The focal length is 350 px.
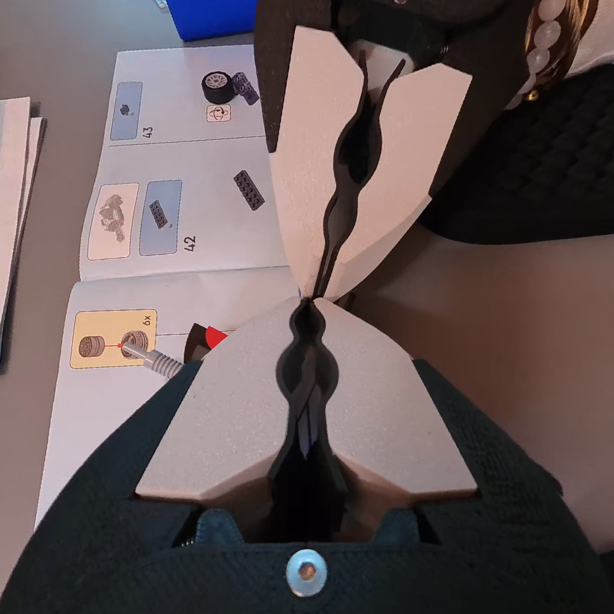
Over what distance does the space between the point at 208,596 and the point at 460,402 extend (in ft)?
0.21

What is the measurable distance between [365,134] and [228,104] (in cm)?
12.2

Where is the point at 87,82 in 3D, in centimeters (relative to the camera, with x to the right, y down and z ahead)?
(-15.7, -15.9, 26.6)

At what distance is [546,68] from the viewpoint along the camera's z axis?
200mm

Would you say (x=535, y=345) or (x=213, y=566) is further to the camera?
(x=535, y=345)

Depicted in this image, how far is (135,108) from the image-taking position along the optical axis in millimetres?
255

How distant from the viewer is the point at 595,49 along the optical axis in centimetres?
20.8

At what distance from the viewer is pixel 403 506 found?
0.06 m

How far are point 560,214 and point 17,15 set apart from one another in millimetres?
423

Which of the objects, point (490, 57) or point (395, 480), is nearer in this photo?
point (395, 480)

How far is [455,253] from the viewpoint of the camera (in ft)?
0.67

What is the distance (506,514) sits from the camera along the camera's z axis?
0.06 metres

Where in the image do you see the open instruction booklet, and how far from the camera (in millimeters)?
(171, 164), 234 millimeters

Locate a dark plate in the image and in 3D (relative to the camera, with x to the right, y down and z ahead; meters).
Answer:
(248, 190), at (-0.036, -0.071, 0.224)

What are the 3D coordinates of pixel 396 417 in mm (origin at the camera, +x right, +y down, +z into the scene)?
(20, 25, 77)

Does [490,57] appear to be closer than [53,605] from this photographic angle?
No

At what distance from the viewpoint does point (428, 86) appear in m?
0.13

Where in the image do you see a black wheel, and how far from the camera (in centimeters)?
(216, 86), 26.0 centimeters

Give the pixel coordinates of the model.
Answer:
(209, 337)

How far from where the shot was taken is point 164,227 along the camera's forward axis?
0.21m

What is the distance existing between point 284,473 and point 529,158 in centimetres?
22.7
